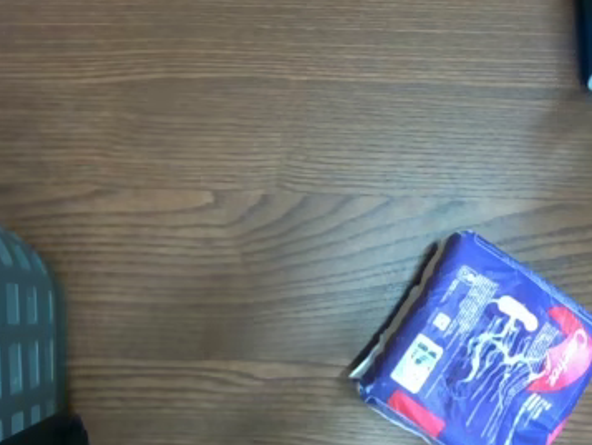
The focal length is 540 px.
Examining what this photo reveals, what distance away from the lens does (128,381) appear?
0.395 m

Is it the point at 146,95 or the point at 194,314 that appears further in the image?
the point at 146,95

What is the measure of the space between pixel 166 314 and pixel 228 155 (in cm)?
12.6

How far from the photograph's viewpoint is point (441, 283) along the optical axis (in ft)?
1.111

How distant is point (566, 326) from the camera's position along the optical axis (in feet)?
1.051

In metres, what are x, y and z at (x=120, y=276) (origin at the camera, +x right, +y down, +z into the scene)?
(-0.126, 0.040, 0.408)

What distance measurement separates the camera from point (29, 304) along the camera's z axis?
33.2cm

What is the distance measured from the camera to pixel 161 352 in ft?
1.302

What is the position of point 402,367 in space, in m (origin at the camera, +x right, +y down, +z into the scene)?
(0.066, 0.091, 0.327)

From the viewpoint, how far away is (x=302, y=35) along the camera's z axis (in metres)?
0.431

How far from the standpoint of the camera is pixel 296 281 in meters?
0.399

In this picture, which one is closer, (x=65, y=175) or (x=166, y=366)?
(x=166, y=366)

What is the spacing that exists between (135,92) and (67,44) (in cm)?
6.5

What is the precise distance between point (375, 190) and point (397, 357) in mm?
133

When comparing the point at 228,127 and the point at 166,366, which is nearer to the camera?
the point at 166,366

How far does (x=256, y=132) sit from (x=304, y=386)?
19.2 cm

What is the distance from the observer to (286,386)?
0.387m

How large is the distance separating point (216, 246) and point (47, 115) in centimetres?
16.2

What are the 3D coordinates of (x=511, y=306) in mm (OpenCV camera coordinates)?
(137, 53, 327)

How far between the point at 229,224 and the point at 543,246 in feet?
0.779

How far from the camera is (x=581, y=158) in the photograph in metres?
0.401
